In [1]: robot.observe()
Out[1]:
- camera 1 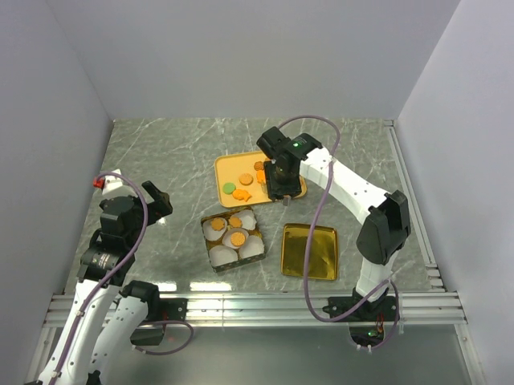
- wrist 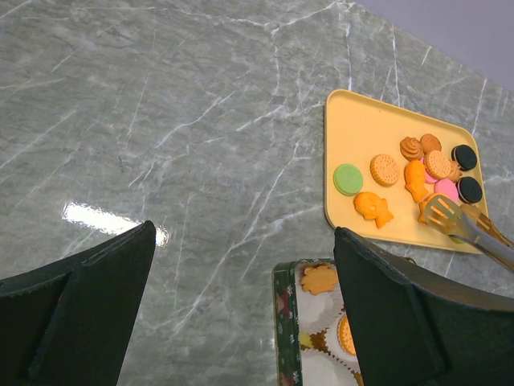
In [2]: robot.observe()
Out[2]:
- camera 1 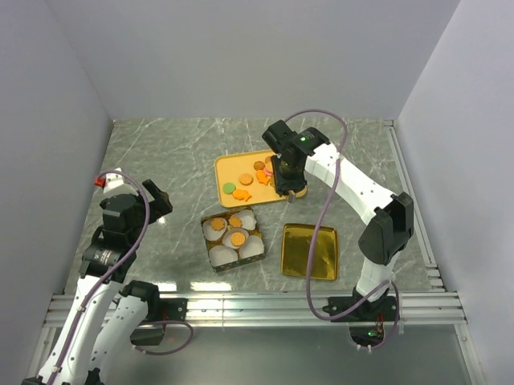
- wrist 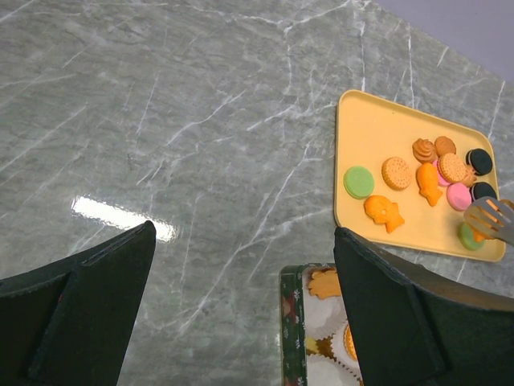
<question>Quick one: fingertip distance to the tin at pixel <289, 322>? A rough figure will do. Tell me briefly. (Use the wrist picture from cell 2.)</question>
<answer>Distance is 220 mm.</answer>
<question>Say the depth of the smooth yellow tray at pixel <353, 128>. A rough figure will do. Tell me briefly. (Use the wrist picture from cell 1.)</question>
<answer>475 mm.</answer>
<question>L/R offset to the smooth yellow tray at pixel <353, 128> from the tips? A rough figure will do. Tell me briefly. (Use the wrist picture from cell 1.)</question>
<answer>My estimate is 150 mm to the right.</answer>
